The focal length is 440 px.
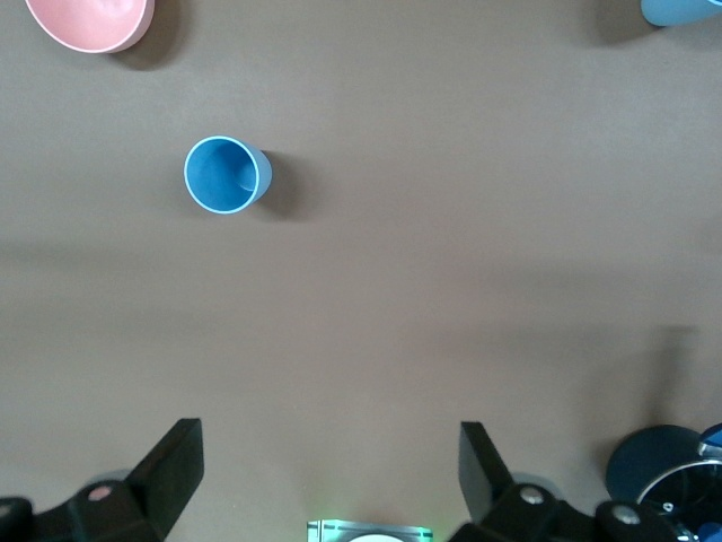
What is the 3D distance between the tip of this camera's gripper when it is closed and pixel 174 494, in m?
0.058

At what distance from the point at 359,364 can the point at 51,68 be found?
1.773ft

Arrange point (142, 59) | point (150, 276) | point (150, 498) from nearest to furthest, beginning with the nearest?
point (150, 498), point (142, 59), point (150, 276)

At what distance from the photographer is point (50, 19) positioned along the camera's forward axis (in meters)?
0.482

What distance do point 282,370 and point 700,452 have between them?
1.774ft

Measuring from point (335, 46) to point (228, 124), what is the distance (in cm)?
16.0

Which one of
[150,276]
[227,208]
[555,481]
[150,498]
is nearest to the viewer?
[150,498]

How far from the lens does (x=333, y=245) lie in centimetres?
57.0

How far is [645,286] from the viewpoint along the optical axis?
0.564 metres

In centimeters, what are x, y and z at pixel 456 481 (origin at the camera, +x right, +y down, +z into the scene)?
(13.9, 31.5, 65.4)

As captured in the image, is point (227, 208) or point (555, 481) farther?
point (555, 481)

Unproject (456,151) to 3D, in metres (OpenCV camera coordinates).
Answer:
(0.113, -0.148, 0.533)

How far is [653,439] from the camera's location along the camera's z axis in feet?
1.925

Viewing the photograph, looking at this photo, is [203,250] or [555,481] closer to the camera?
[203,250]

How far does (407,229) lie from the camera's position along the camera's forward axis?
560 mm

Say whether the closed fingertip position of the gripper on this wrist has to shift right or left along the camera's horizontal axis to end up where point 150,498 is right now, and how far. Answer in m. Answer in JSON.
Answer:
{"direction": "left", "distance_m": 0.045}

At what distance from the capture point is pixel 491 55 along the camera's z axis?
1.652 ft

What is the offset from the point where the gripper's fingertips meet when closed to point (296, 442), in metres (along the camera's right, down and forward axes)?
(-0.090, 0.193, 0.486)

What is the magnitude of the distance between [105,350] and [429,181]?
0.515 metres

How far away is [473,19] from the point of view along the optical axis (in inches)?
19.48

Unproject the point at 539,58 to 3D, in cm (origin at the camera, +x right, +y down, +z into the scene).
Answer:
(20.4, -24.8, 50.1)

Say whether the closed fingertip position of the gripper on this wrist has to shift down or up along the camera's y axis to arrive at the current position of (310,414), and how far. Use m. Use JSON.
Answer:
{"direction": "down", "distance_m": 0.148}

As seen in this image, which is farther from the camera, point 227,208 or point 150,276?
point 150,276

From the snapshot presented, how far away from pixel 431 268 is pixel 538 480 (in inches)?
14.47

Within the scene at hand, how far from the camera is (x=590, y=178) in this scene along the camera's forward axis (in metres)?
0.533

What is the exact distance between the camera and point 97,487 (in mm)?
107

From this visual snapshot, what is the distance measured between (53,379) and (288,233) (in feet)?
1.401
